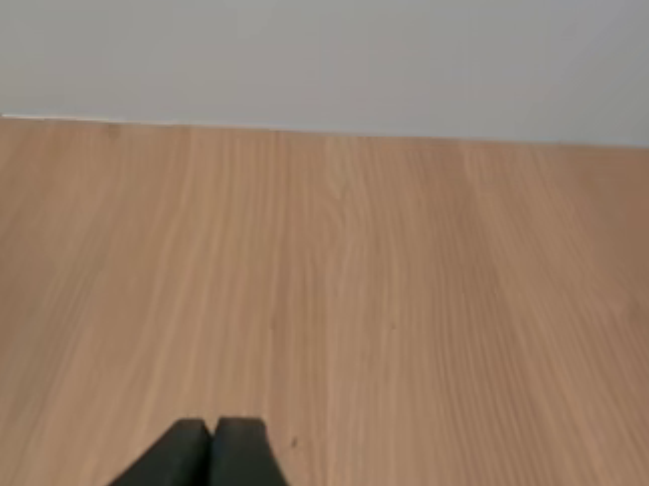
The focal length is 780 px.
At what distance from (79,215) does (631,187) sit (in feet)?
1.014

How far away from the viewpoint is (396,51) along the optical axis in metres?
0.459

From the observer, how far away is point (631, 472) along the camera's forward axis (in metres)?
0.284

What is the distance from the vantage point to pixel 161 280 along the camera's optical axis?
0.358 m

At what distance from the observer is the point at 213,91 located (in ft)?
1.548

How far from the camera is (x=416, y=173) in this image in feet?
1.482

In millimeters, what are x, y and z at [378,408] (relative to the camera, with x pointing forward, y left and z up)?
(302, -21, -64)

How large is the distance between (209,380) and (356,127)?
229mm

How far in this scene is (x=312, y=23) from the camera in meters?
0.449

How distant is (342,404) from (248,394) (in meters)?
0.037

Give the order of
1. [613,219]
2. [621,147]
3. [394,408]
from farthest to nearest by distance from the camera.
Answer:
[621,147] > [613,219] > [394,408]

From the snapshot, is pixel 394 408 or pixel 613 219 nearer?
pixel 394 408

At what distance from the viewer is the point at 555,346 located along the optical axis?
33.8 centimetres

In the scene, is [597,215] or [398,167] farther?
[398,167]

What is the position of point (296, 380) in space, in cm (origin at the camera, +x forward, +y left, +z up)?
(31.1, 1.1, -5.5)

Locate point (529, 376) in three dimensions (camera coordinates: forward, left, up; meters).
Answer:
(0.321, -0.084, -0.055)

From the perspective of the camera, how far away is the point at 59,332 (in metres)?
0.324

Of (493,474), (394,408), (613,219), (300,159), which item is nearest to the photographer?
(493,474)

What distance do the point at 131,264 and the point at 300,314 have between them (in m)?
0.086

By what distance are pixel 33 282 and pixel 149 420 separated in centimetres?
10.4

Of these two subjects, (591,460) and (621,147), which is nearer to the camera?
(591,460)

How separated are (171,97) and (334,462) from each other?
276 mm

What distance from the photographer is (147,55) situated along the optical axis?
0.459 metres
